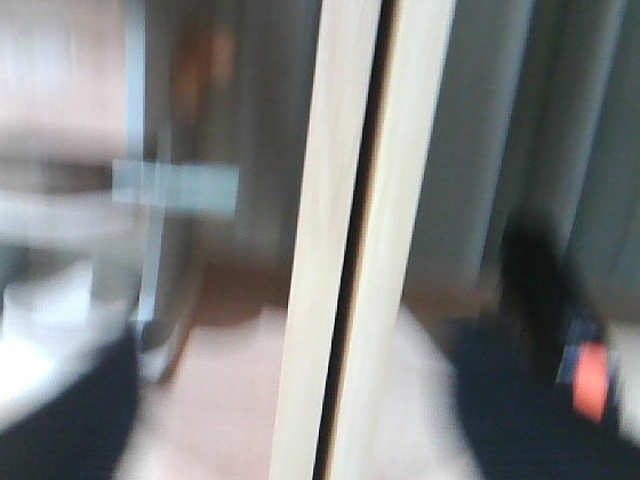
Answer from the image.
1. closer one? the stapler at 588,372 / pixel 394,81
pixel 394,81
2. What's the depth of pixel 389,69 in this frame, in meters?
~0.155 meters
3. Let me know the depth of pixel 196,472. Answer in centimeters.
~25.1 centimeters
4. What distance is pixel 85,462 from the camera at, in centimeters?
~9.1 centimeters
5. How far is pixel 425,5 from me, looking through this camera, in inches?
~6.0 inches
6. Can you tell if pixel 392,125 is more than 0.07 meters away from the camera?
yes
